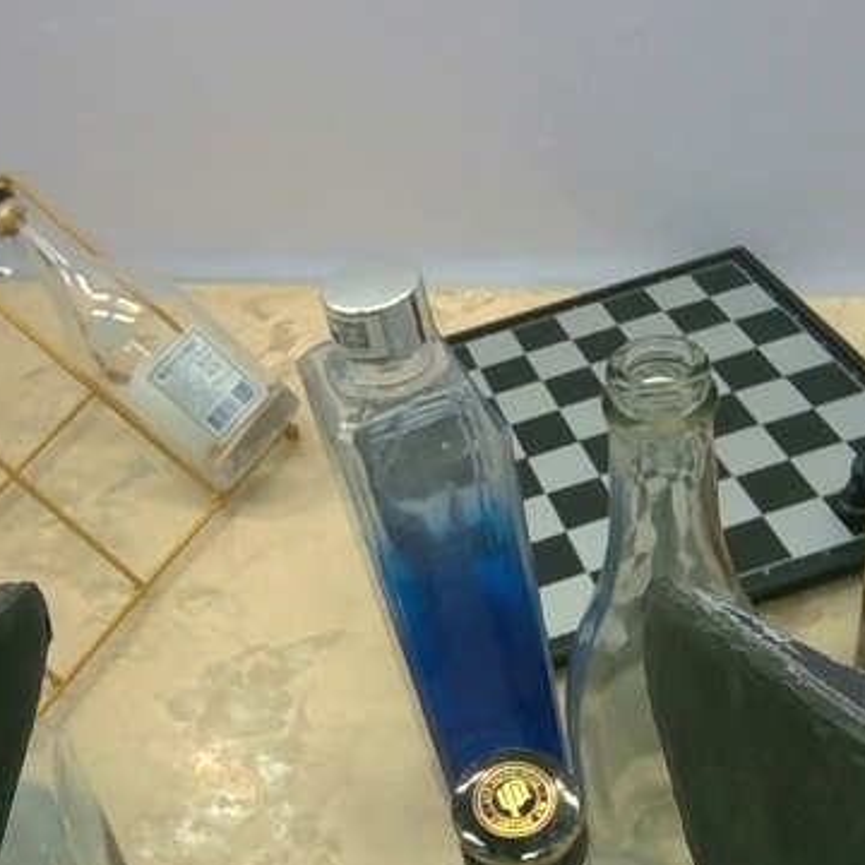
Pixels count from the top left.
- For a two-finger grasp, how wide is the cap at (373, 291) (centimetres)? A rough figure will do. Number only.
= 3
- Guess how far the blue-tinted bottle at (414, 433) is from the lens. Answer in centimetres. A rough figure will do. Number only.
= 35
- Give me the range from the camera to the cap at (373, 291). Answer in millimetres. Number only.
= 336
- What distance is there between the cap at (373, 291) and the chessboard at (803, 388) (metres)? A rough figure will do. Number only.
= 0.44
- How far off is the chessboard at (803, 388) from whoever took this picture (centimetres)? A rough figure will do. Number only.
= 67
